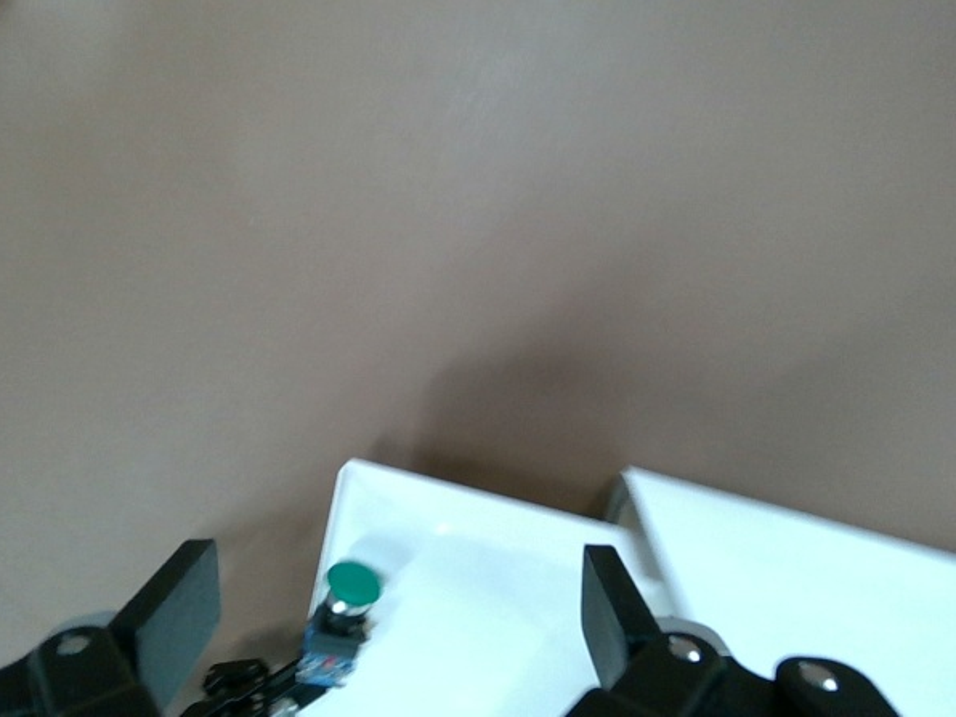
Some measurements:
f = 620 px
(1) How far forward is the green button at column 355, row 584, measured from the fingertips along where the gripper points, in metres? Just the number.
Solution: 0.221
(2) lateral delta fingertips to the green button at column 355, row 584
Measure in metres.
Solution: 0.046 to the left
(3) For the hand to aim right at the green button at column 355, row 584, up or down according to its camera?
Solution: down
